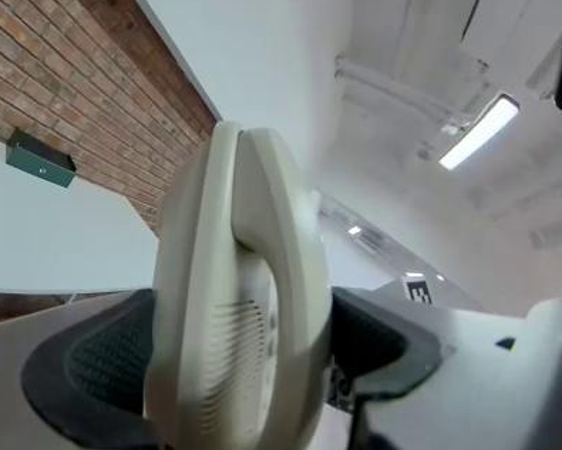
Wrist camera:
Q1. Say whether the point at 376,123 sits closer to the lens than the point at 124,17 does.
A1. Nope.

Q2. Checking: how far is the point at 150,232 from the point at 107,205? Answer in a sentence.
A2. The distance from the point at 150,232 to the point at 107,205 is 0.8 feet.

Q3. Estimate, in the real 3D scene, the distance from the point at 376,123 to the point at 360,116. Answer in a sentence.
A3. Going straight from the point at 376,123 to the point at 360,116 covers 0.8 feet.

